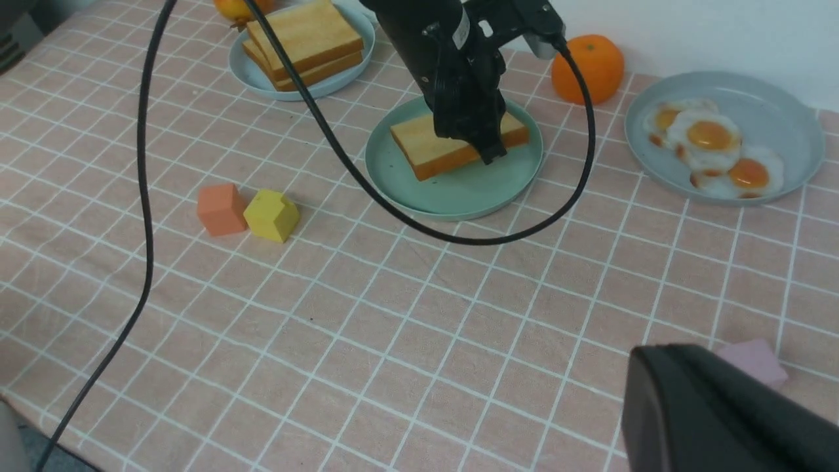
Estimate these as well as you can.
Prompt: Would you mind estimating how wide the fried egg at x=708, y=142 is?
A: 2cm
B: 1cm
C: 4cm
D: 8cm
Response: D

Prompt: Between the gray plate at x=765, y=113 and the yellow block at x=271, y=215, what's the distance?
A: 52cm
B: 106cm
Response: A

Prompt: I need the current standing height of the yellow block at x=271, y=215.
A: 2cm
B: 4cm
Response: B

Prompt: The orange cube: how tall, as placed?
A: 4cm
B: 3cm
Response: A

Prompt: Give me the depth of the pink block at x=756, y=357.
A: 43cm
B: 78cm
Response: A

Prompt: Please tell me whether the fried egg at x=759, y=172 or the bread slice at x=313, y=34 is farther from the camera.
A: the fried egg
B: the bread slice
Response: B

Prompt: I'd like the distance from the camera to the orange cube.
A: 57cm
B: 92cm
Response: A

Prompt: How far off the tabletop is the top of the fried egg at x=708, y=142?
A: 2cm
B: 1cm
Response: A

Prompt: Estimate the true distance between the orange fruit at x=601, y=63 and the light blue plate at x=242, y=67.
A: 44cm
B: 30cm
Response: A

